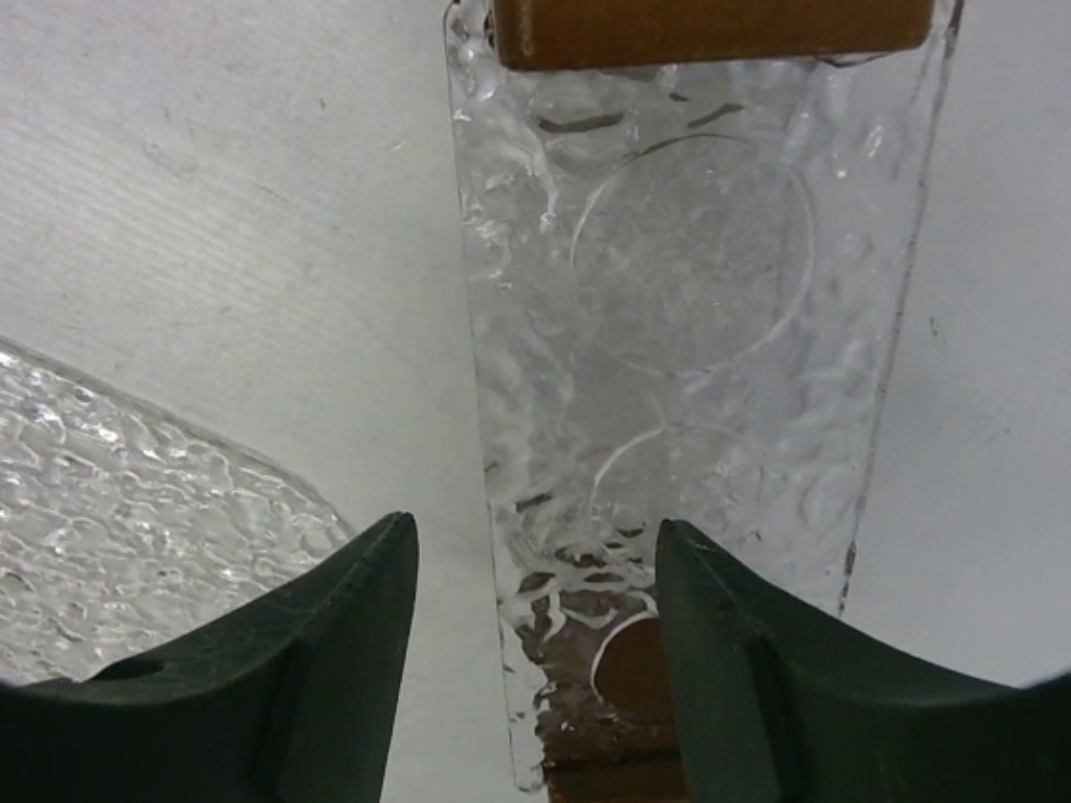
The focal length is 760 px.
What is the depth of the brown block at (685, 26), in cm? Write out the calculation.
Actual span: about 5.8 cm
Endpoints: (495, 26), (928, 26)
Span in the image = 928 - 495 = 433 px
Distance = focal length * actual span / span in the image = 760 * 5.8 / 433 = 10.2 cm
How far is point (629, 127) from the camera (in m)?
0.111
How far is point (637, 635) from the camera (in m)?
0.162
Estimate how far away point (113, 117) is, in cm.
16.4
